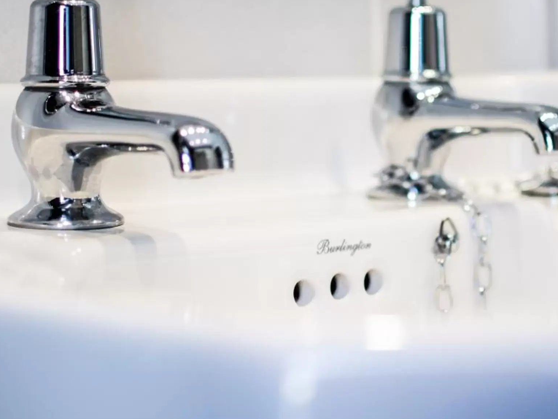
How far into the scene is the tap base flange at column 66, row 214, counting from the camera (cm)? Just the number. 77.4
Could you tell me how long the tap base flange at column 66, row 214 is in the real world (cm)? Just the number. 4.9
